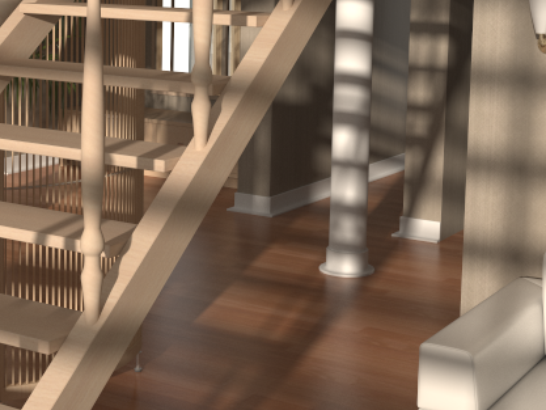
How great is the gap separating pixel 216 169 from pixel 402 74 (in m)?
6.48

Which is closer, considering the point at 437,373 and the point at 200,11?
the point at 200,11

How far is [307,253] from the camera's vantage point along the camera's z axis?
671 centimetres

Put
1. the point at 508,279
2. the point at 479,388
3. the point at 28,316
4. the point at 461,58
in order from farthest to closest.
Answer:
the point at 461,58
the point at 508,279
the point at 479,388
the point at 28,316

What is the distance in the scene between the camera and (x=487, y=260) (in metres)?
4.49

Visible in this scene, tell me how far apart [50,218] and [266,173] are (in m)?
4.68

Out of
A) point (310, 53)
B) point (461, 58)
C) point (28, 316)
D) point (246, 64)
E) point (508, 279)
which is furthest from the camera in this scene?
point (310, 53)

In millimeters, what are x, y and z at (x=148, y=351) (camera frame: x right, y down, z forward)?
(-531, 620, 5039)

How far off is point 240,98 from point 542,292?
60.3 inches

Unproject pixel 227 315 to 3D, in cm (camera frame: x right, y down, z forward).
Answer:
(-22, 51, 556)

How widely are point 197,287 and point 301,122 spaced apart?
7.23ft

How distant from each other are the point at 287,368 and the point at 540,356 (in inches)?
51.1

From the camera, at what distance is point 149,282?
2.74m

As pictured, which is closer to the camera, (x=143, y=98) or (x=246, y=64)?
(x=246, y=64)

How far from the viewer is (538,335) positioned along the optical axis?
12.7 feet

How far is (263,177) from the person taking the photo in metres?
7.63

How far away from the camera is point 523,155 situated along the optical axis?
14.3 feet

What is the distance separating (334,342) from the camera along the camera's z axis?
17.1 feet

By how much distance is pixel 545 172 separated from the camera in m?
4.32

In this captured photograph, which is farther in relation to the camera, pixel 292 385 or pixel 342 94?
pixel 342 94

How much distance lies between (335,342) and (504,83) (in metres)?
1.50

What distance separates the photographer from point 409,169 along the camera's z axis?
7.09 m

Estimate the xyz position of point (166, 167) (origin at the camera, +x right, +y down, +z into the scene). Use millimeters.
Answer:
(-261, -94, 2862)
